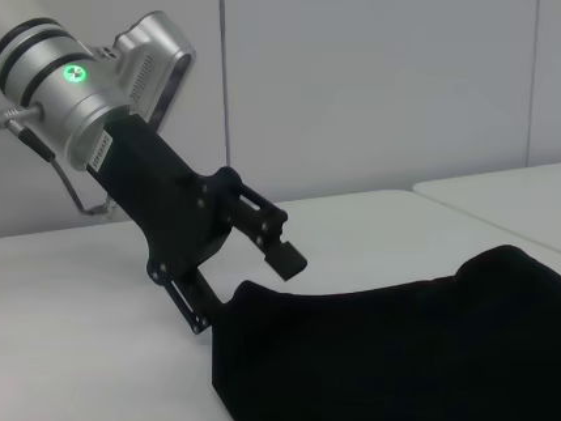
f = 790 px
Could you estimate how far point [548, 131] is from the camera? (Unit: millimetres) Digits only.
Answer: 998
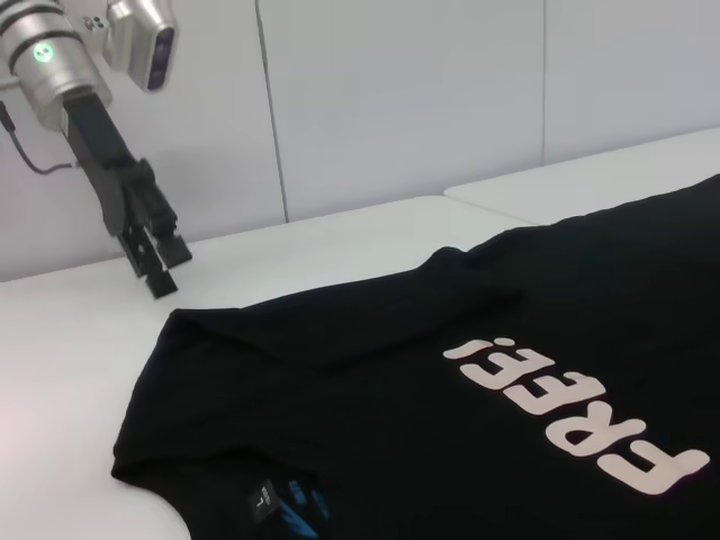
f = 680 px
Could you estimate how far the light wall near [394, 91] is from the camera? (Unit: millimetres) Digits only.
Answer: 861
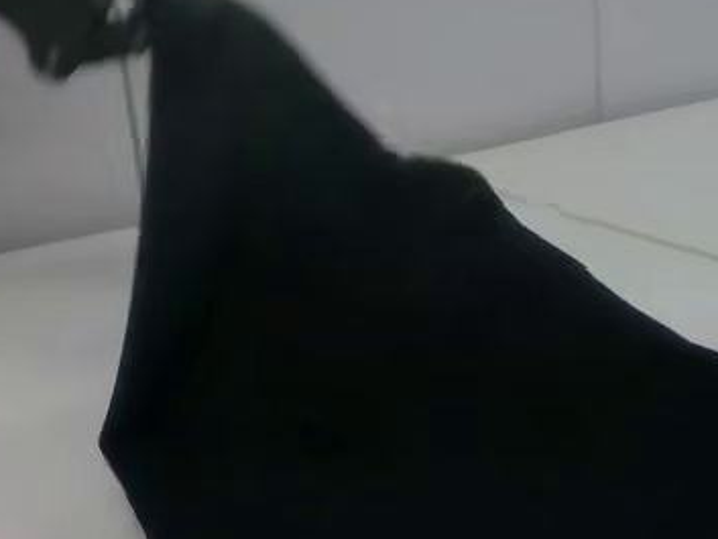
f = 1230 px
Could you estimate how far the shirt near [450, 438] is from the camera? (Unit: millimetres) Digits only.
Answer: 458
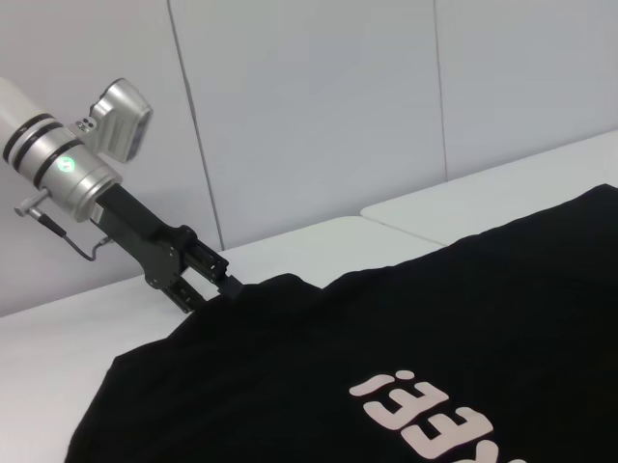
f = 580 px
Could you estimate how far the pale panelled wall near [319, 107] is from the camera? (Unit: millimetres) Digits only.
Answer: 843
